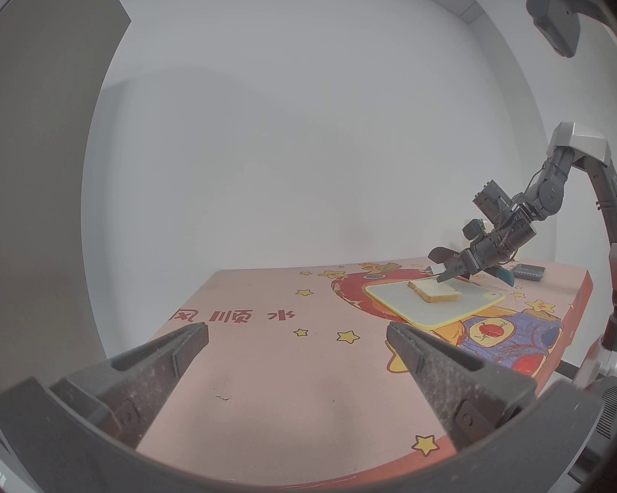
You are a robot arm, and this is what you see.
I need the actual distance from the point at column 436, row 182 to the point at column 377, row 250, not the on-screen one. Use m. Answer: Best guess: 0.431 m.
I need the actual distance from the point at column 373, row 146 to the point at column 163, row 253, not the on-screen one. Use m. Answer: Best guess: 0.859 m.
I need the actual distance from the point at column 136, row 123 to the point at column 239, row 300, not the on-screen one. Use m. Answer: Best guess: 0.747 m.
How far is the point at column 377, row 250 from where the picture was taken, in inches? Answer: The camera is 28.3 in from the point at column 377, row 250.
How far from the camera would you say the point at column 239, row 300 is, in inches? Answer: Looks like 14.5 in.
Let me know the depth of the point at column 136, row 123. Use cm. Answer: About 45.8 cm.
